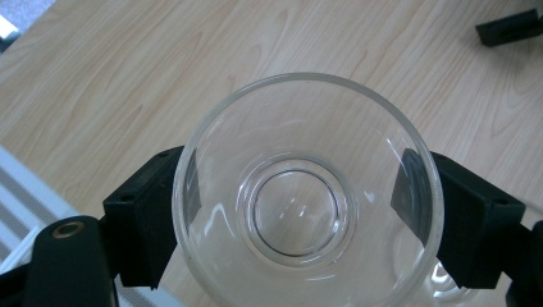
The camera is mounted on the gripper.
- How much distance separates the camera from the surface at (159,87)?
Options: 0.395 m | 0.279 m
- 0.279 m
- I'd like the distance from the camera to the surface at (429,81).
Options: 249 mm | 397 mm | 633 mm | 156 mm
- 249 mm
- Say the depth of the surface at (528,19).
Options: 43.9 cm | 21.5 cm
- 21.5 cm
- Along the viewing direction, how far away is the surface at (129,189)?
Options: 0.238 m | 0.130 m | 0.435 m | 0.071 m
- 0.071 m
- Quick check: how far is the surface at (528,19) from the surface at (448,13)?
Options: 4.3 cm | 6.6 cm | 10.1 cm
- 6.6 cm
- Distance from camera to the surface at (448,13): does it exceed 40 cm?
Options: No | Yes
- No
